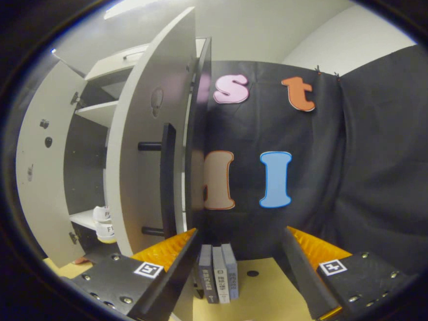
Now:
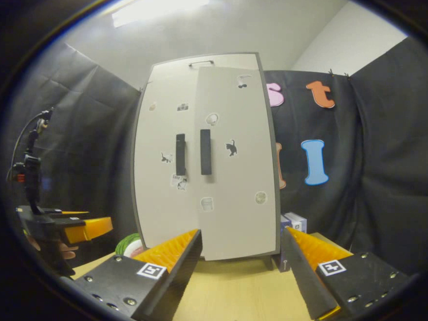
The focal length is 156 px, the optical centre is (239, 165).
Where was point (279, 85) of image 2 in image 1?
[246, 78]
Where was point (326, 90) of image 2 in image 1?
[307, 89]
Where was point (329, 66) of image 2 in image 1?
[318, 63]
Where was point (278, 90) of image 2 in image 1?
[243, 83]
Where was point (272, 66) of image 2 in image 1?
[257, 61]
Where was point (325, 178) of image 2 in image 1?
[286, 200]
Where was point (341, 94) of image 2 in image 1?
[325, 96]
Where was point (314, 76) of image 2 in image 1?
[295, 71]
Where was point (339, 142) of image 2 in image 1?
[312, 157]
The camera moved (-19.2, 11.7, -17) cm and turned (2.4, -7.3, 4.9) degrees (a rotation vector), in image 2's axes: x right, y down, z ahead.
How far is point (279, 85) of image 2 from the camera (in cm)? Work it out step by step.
Match in image 1: (246, 78)
Lens distortion: too large to triangulate
Depth by eye ≈ 96.0 cm
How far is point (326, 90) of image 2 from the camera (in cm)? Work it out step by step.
Match in image 1: (307, 89)
Lens distortion: too large to triangulate
Depth by eye ≈ 91.0 cm
